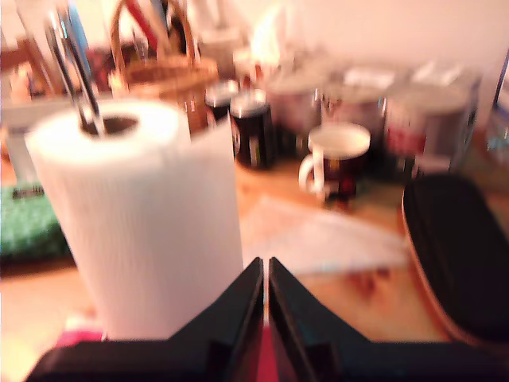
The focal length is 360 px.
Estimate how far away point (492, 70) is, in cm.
57.8
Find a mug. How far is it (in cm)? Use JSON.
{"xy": [338, 146], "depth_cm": 52.6}
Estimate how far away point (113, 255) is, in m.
0.221
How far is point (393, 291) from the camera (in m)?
0.375
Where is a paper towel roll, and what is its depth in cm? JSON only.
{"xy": [141, 196], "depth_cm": 20.4}
